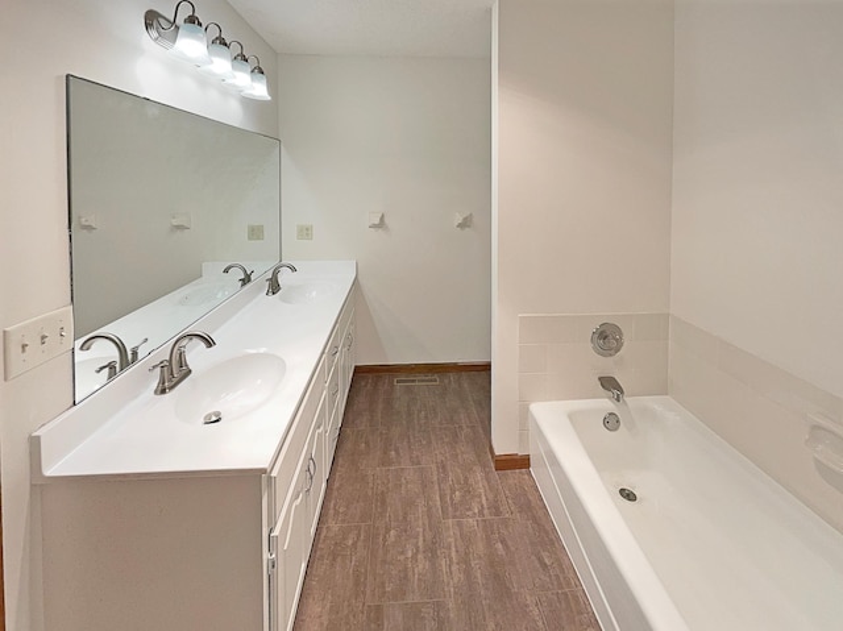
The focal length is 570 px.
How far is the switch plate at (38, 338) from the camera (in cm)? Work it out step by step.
Endpoints: (70, 306), (4, 380)
True span: about 24.1 cm
Apparent span = sqrt((70 - 4)^2 + (380 - 306)^2) = 99 px
Depth = focal length * true span / apparent span = 570 * 24.1 / 99 = 138.8 cm
